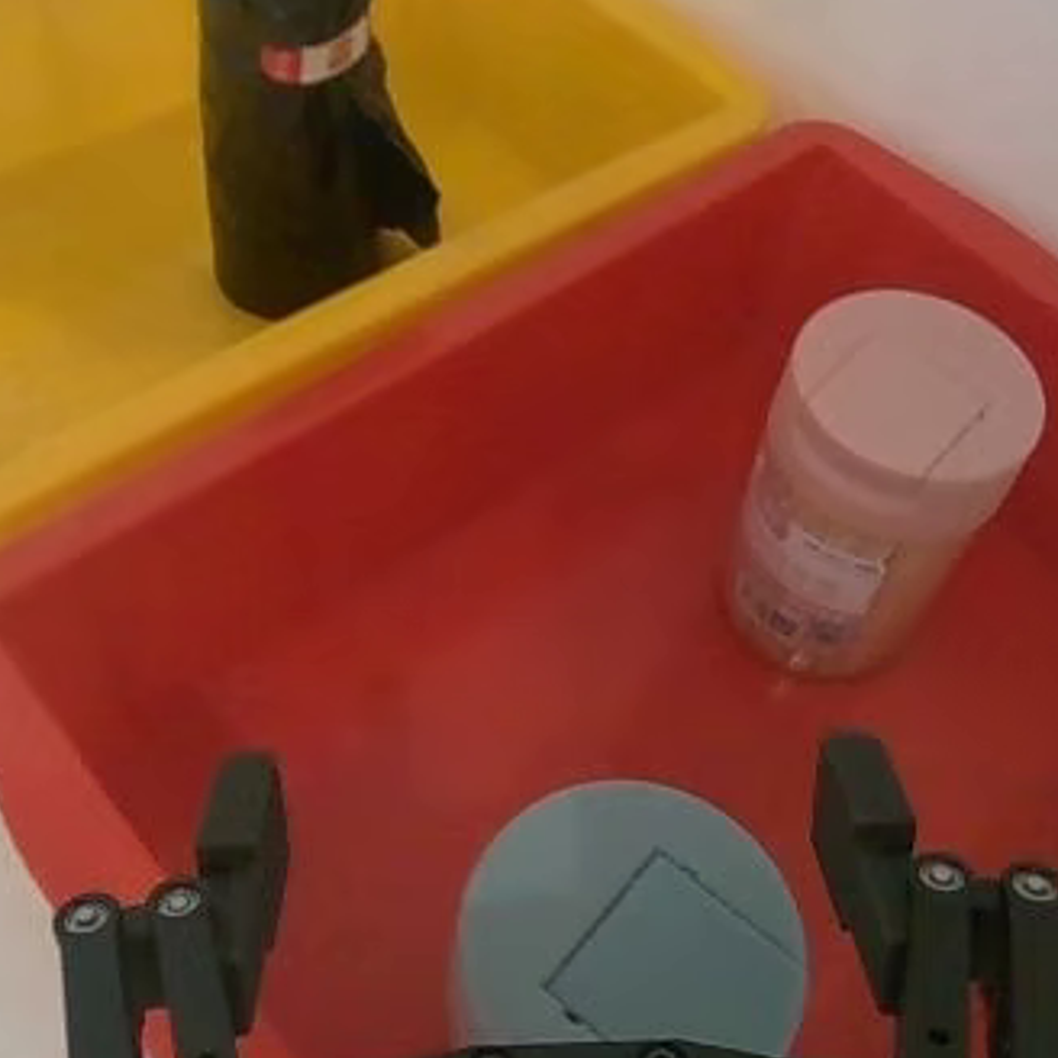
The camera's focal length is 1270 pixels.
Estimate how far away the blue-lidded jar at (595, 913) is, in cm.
17.6
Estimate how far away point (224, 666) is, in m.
0.28
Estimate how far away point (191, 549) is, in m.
0.24
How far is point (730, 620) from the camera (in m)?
0.30
